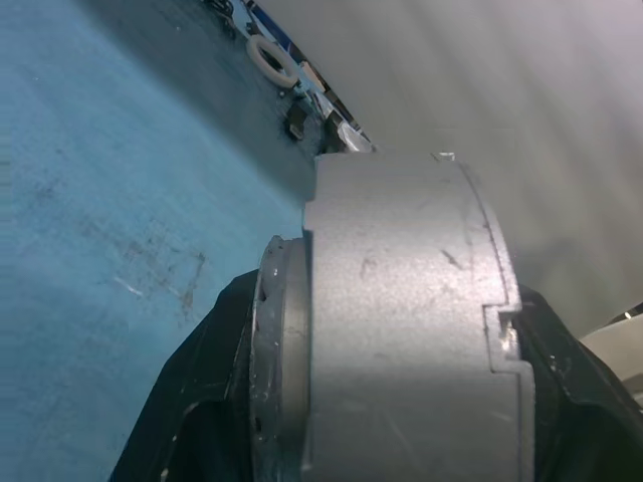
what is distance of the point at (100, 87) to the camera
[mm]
I'd estimate 279 mm.

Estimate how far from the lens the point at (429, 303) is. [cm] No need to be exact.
About 6 cm.

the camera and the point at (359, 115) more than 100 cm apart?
No

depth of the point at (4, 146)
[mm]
191 mm from the camera.

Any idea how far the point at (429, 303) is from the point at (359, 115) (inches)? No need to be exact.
Estimated: 26 in.

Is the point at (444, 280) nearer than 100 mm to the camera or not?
Yes

